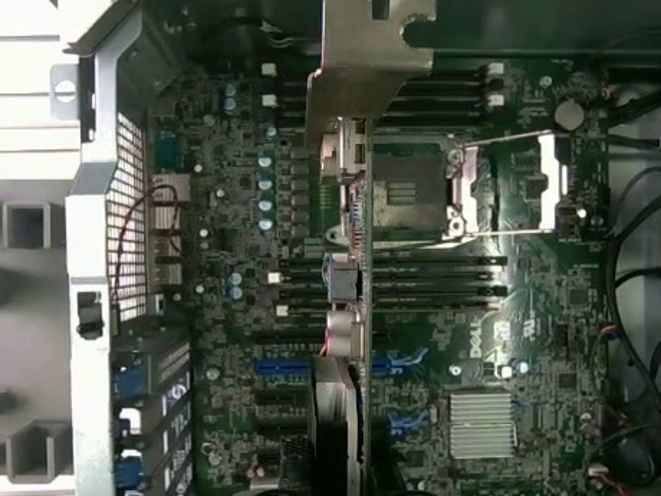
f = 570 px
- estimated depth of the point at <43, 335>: 15.2 in
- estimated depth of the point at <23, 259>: 15.3 in
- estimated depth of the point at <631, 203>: 15.7 in
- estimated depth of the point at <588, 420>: 15.3 in
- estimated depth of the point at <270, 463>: 14.7 in
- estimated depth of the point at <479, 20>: 13.4 in
